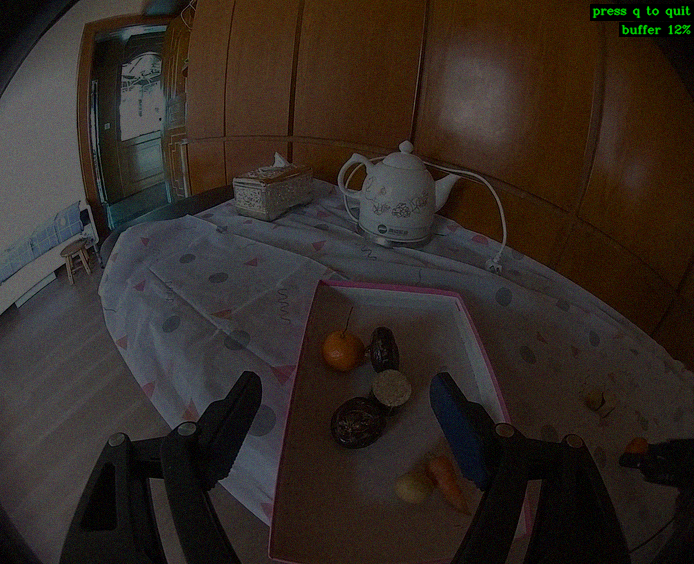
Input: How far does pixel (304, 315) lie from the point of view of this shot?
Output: ~326 millimeters
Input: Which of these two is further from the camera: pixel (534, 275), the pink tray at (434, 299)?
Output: pixel (534, 275)
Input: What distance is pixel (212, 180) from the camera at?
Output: ~1014 millimeters
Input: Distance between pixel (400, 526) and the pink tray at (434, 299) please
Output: ~270 millimeters
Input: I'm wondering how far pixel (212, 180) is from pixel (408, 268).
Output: ~1056 millimeters
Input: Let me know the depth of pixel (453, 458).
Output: ~190 millimeters
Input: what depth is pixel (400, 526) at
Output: ~143 millimeters
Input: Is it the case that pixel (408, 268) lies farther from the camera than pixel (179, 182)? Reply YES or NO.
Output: NO
